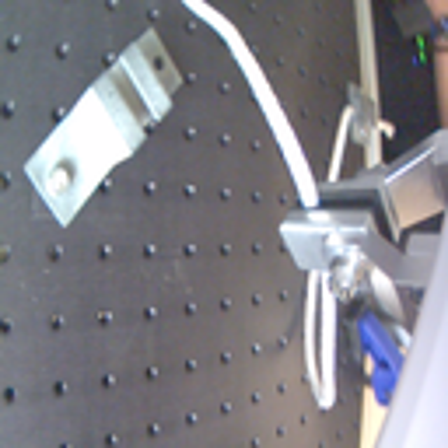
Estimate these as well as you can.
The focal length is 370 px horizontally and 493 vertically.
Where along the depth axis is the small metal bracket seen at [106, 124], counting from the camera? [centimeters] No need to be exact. 16 cm
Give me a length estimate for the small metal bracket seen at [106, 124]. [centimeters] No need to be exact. 9 cm
